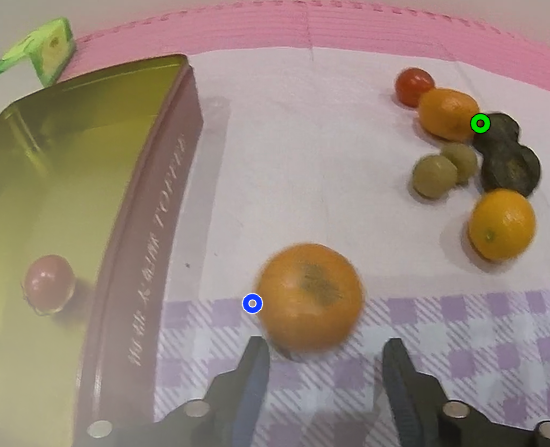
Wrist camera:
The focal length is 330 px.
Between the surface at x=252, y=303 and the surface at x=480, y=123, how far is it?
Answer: 18.1 cm
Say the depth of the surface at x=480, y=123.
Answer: 18.2 cm
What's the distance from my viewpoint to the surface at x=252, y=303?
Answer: 14.0 cm
